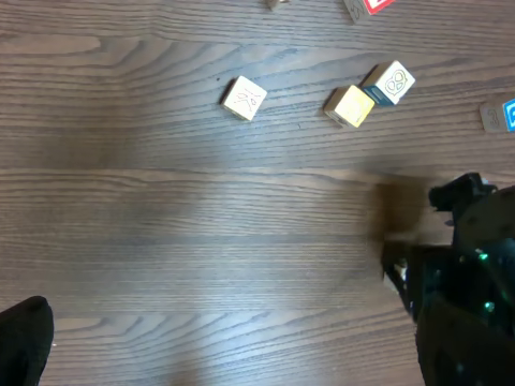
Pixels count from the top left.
Query: Turning the picture 90 degrees clockwise into portrait, which half would hold the yellow wooden cube at (349,106), the bottom or top?
[A] top [B] bottom
Result: B
Query: Which way, left or right in the camera's view, would the yellow wooden cube at (349,106) move if kicked on the side turned toward the pale cream wooden cube at (246,95)?
[A] left [B] right
Result: B
Query: If the pale cream wooden cube at (246,95) were exchanged with the blue-lettered cream block at (390,82), would the pale cream wooden cube at (246,95) have to travel rightward in the camera's view?
[A] no [B] yes
Result: B
